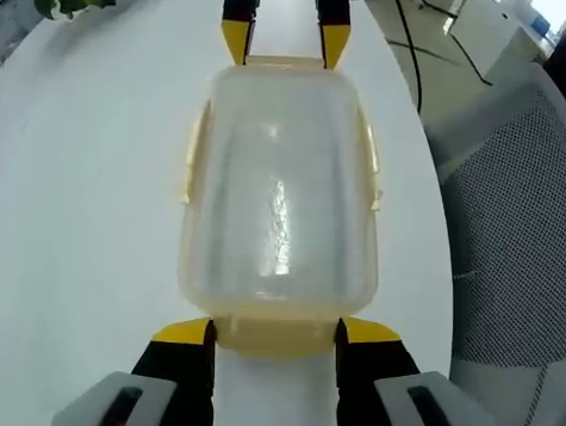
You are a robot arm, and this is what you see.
Which lies at the greater depth: pixel (157,34) or the container at (279,199)?
Answer: pixel (157,34)
does pixel (383,93) exceed 13cm in distance from the camera
Answer yes or no.
Answer: yes
Let me know the depth of pixel (107,80). Answer in cm.
Answer: 26.3cm
what depth is pixel (169,337) at
Answer in cm.
Answer: 8.6cm
